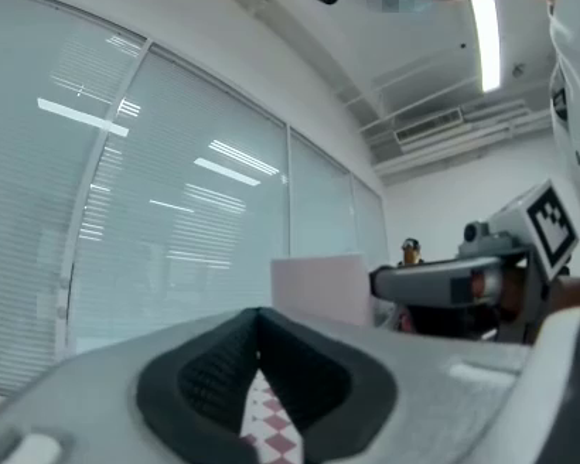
Query: Depth of point 51,188 from the viewer? Roughly is fine.
Result: ~44 cm
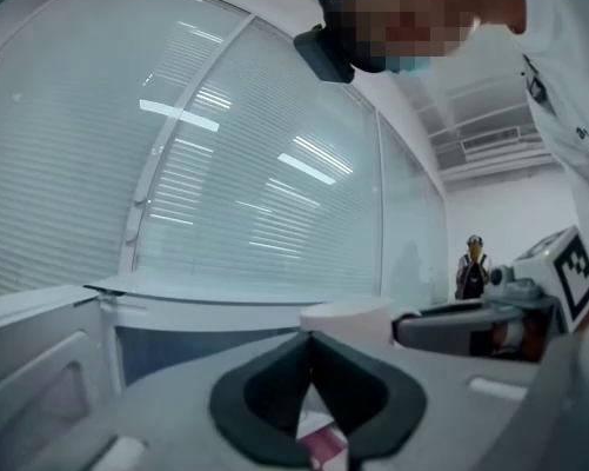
Query: Depth of point 436,260 from the viewer? Roughly is fine.
Result: ~187 cm
